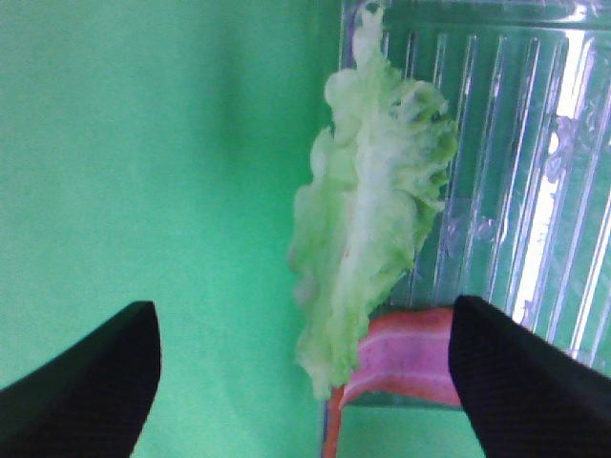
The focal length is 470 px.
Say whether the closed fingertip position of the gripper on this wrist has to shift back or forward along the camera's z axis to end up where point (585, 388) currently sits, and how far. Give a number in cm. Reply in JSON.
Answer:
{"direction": "back", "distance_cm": 4.4}

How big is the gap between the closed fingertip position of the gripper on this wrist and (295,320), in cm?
9.9

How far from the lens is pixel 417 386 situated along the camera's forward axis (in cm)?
22.1

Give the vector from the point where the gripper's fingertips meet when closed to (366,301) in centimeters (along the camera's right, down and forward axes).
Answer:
(2.4, 0.5, 6.3)

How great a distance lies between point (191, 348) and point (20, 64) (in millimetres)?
140

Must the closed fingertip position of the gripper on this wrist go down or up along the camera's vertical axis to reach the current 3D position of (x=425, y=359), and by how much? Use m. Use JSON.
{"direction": "down", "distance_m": 0.037}

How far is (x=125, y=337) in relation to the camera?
0.323 feet

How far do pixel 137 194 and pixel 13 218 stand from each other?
5.5 centimetres

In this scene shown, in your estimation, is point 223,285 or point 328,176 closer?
point 328,176

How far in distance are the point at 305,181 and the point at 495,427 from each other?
119 millimetres

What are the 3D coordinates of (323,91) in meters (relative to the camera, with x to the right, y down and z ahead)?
(0.008, -0.046, 0.184)

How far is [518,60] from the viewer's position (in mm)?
178

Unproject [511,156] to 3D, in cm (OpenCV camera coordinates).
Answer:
(8.3, -2.1, 19.0)

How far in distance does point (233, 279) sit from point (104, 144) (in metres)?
0.08

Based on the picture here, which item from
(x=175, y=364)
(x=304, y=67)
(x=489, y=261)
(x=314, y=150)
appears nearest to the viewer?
(x=314, y=150)

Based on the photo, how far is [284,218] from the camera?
0.660 ft

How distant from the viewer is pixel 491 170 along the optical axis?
7.56 inches

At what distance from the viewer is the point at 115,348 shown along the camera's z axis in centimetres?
9.4

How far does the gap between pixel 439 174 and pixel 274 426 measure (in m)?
0.15

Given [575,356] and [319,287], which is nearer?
[319,287]

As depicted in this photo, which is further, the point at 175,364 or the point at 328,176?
the point at 175,364

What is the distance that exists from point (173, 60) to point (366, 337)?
13.7 centimetres

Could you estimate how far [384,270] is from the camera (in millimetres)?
197

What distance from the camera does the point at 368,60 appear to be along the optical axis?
12.2cm

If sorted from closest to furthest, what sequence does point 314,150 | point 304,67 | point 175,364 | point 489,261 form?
point 314,150 → point 304,67 → point 489,261 → point 175,364

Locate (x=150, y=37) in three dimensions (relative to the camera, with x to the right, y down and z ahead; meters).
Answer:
(-0.058, -0.064, 0.179)

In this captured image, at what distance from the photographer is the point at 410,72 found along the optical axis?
18.0 centimetres
